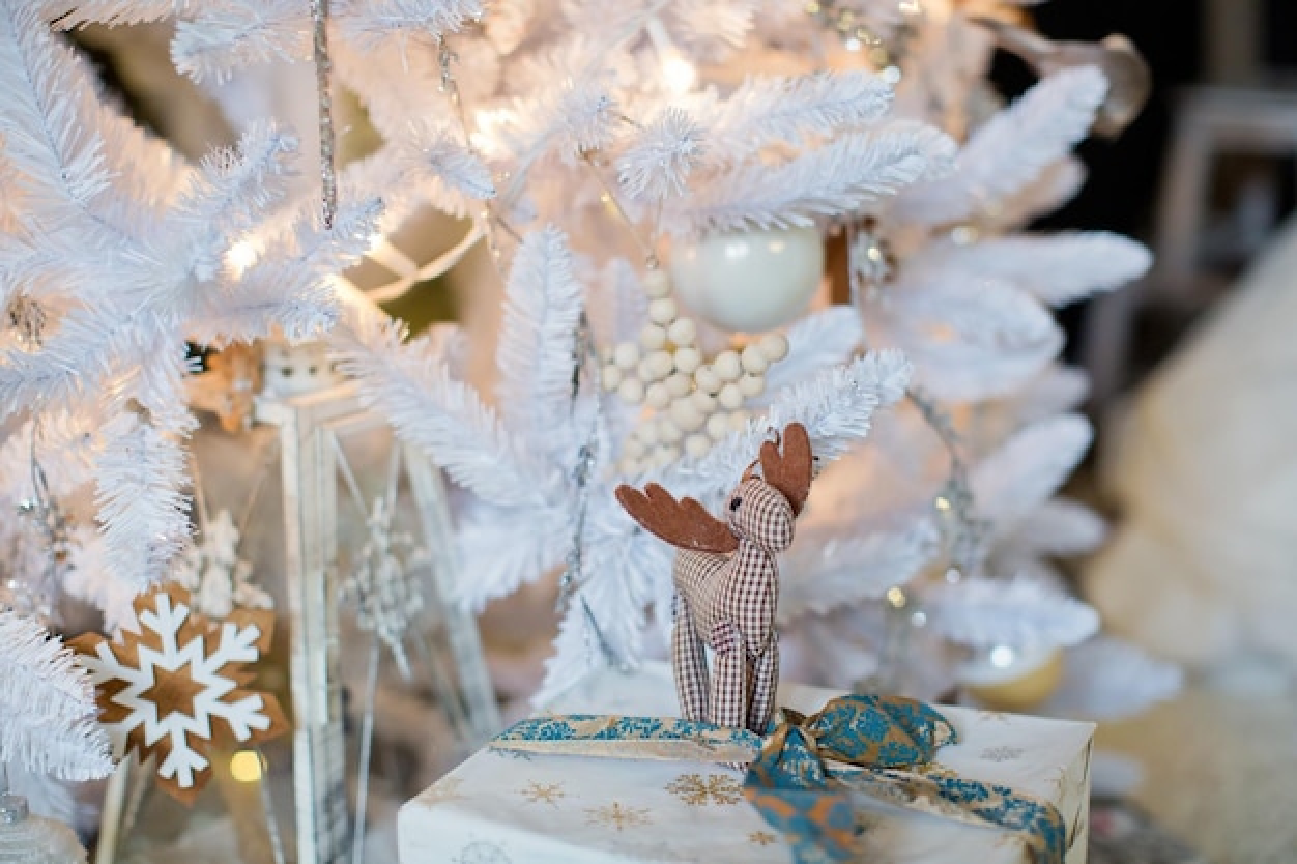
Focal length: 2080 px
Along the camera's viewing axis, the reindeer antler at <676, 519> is 96.0 centimeters out.
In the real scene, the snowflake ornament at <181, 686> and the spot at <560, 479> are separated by 22.1 centimeters, point to point.
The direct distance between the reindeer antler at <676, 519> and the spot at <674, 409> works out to 12.2 centimeters.
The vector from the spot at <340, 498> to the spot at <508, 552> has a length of 9.5 centimeters.
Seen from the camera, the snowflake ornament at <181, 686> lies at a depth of 103.2 centimeters.
